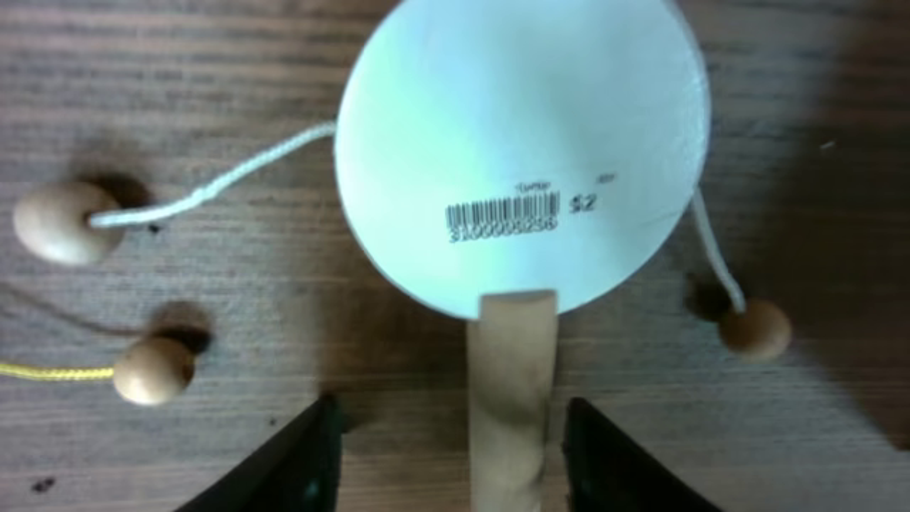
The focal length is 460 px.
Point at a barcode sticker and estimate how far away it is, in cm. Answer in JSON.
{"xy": [501, 218], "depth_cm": 7.0}
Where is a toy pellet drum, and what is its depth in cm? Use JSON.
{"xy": [519, 115], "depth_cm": 6.3}
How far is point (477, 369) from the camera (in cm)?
8.8
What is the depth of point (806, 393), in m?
0.114
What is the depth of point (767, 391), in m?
0.112
